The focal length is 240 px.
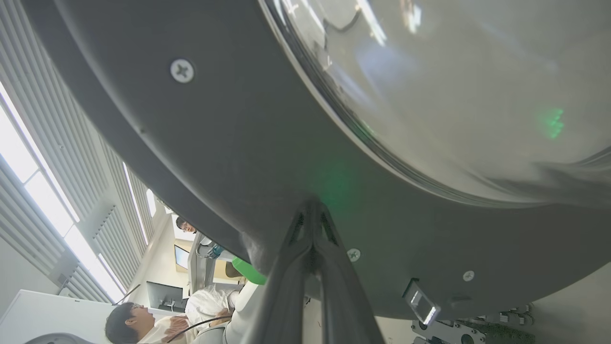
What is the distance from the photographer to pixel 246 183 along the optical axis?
105 mm

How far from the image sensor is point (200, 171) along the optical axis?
0.329 ft

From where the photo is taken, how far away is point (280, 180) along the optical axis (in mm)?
107
